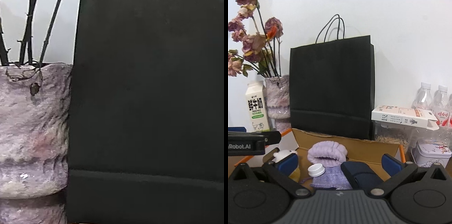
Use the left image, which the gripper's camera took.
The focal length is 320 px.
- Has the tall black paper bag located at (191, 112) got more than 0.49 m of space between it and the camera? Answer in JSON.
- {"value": false}
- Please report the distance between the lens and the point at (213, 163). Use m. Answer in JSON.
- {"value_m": 0.314}
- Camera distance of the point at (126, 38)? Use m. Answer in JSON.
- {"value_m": 0.318}
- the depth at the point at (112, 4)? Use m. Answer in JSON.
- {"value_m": 0.318}
